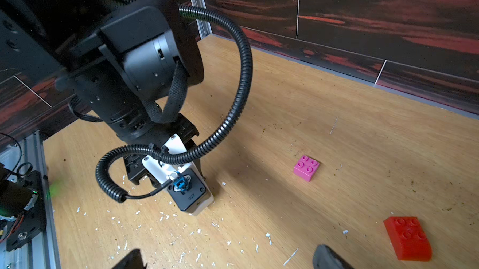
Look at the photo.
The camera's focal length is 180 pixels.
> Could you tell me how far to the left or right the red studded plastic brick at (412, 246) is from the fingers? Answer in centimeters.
23.2 centimeters right
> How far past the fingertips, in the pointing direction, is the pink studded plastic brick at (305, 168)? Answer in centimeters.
approx. 20.7 centimeters
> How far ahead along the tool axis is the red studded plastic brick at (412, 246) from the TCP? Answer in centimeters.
approx. 9.1 centimeters
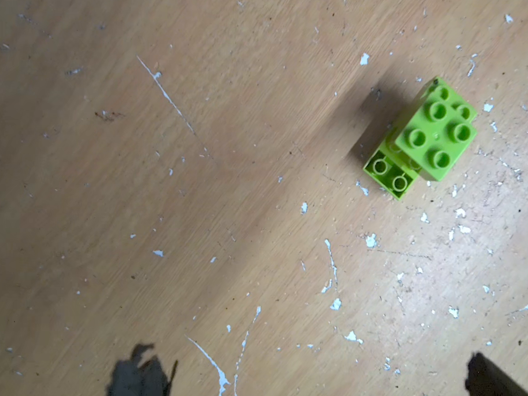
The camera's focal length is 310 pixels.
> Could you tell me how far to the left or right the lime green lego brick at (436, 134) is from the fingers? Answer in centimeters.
6.5 centimeters right
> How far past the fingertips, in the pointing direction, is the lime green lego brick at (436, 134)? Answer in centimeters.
approx. 9.5 centimeters
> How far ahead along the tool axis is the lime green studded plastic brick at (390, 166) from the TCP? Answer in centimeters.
approx. 13.0 centimeters
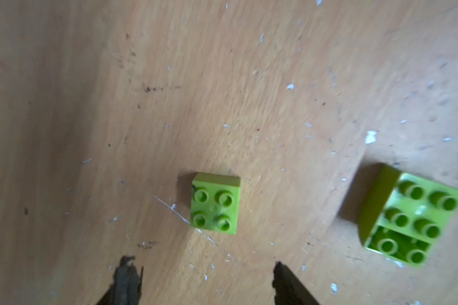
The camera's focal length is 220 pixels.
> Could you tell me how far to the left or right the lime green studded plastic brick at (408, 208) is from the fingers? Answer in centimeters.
11.9 centimeters right
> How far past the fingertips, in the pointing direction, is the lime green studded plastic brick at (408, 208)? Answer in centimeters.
approx. 3.7 centimeters
